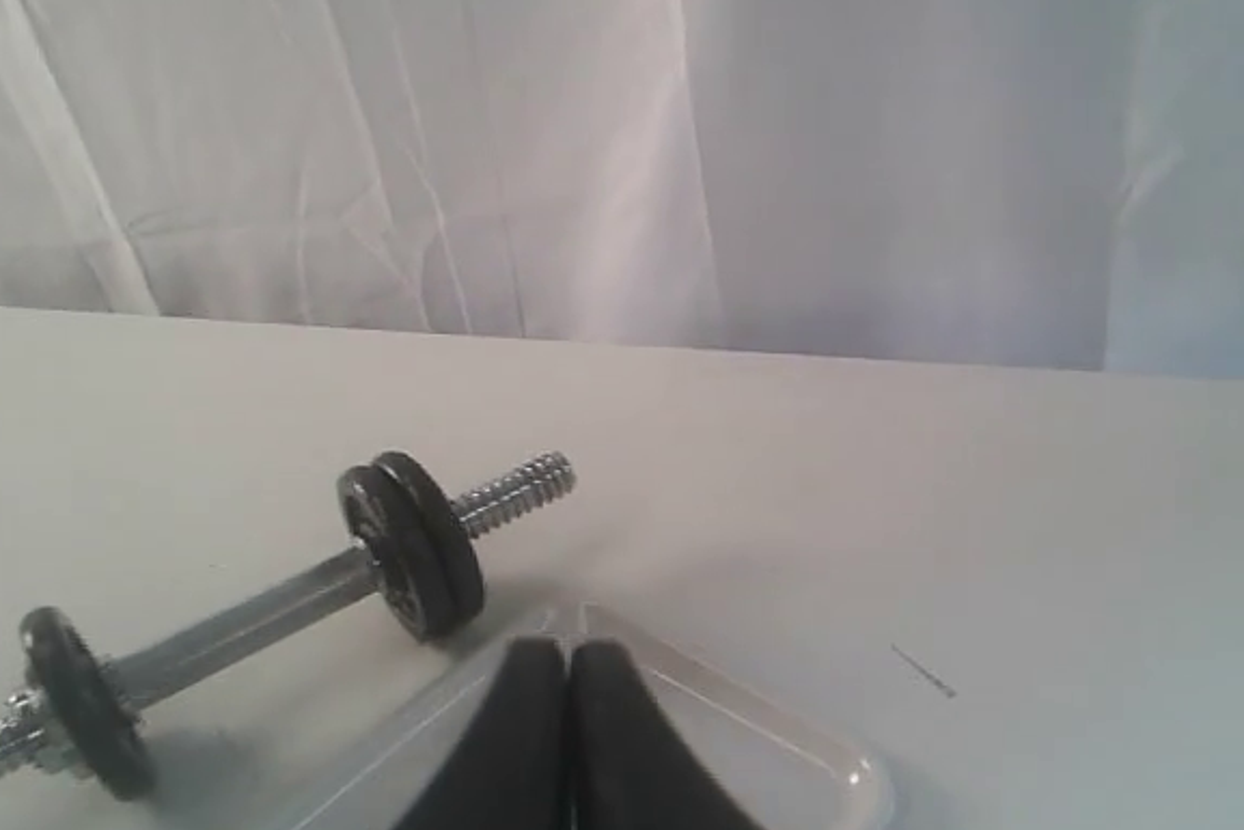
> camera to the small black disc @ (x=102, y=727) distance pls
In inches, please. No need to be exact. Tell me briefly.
Looks like 16 inches.
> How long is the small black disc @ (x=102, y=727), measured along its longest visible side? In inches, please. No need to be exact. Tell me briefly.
It's about 3 inches long.
